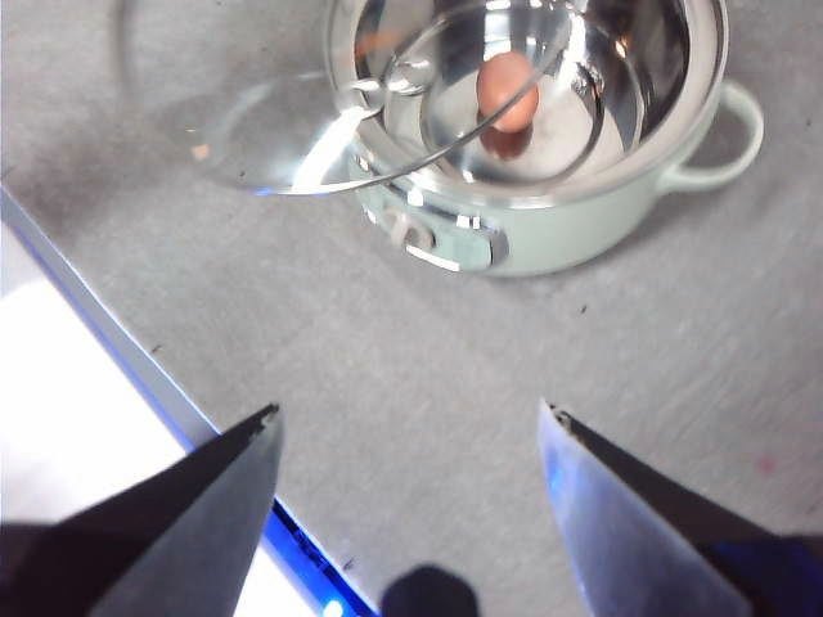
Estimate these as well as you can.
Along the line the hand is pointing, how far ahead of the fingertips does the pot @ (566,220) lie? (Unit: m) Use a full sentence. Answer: The fingertips would draw even with the pot @ (566,220) after a forward move of 0.217 m.
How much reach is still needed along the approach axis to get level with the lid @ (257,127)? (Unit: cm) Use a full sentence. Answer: The fingertips would draw even with the lid @ (257,127) after a forward move of 40.9 cm.
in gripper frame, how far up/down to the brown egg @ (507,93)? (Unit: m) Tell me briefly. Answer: You'd move 0.065 m up.
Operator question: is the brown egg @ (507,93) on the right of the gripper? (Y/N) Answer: Y.
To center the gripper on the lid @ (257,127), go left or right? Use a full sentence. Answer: To grasp the lid @ (257,127), the jaws have to slide left.
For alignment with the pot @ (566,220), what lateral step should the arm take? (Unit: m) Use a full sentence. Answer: Measured left/right from the fingertips, the pot @ (566,220) sits 0.085 m right.
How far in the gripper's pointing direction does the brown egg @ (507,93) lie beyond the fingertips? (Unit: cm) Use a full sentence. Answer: The approach depth from the fingertips to the brown egg @ (507,93) is about 30.8 cm.
